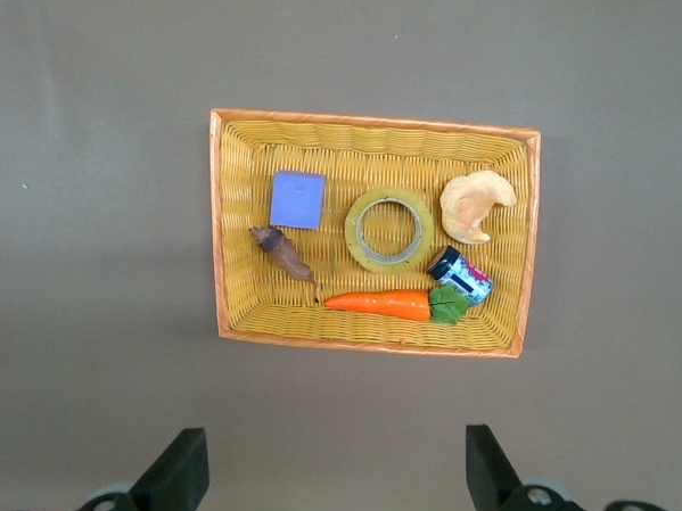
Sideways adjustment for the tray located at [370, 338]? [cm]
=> 1.9 cm to the right
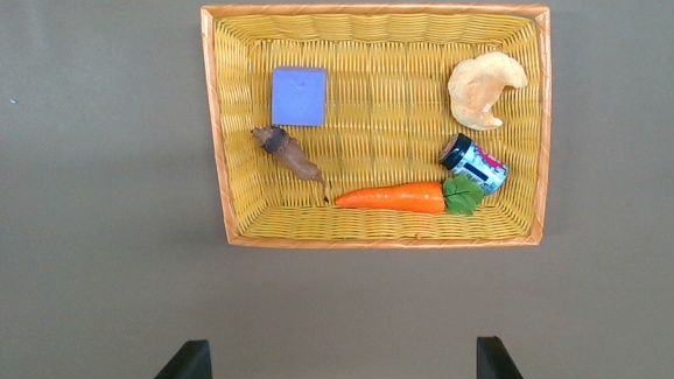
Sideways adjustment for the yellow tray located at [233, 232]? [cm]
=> 15.8 cm to the left
